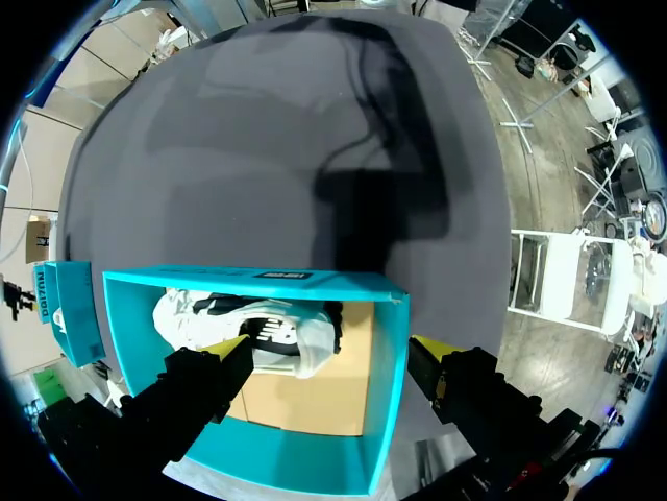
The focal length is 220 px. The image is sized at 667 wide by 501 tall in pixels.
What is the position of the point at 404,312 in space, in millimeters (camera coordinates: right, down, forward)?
(53, 42, 151)

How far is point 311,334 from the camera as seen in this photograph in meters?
0.192

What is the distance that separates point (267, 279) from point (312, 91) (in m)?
0.313

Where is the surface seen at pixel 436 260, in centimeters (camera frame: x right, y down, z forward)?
(14.7, 0.7, 28.6)

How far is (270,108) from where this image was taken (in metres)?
0.298

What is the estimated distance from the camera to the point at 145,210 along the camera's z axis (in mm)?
319

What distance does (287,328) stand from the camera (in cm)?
25.1

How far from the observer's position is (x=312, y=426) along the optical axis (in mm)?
294

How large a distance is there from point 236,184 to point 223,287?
205 millimetres

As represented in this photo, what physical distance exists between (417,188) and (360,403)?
13.30 inches

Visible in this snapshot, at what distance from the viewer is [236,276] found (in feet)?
0.693

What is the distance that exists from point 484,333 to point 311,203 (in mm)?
342

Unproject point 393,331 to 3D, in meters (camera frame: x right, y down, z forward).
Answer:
(0.050, 0.062, 0.169)

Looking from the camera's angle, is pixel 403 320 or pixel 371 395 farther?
pixel 371 395

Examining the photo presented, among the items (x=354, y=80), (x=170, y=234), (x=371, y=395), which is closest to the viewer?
(x=371, y=395)

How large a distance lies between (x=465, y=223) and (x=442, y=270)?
80 millimetres

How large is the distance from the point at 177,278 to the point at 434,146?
1.232 feet

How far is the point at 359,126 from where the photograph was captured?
0.290 metres

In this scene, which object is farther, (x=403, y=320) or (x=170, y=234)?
(x=170, y=234)

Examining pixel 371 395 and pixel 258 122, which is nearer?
pixel 371 395

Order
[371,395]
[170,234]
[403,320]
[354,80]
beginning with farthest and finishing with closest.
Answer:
[170,234], [354,80], [371,395], [403,320]

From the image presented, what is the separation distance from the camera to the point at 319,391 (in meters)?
0.294

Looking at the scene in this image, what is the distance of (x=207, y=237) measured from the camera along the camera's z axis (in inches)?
12.11
